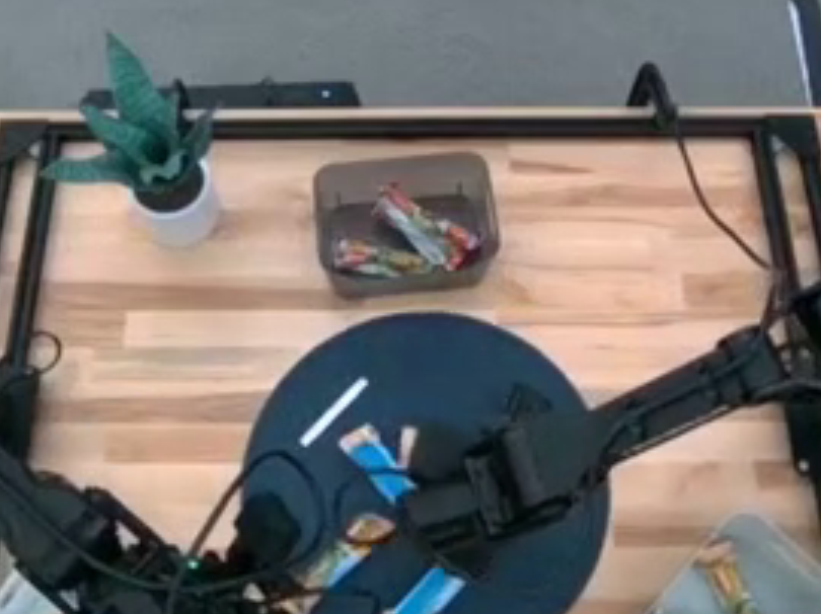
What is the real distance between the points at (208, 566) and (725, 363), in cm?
44.0
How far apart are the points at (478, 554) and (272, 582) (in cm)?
19.8
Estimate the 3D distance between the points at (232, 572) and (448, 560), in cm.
20.2
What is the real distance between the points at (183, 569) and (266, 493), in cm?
9.2
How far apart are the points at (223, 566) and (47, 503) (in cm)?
17.9
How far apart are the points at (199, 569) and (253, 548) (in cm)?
4.6
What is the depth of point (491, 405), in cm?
91.4
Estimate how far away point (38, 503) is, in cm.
68.7
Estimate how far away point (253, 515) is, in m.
0.81
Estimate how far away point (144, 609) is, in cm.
67.6
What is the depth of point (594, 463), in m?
0.72
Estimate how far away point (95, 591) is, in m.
0.70
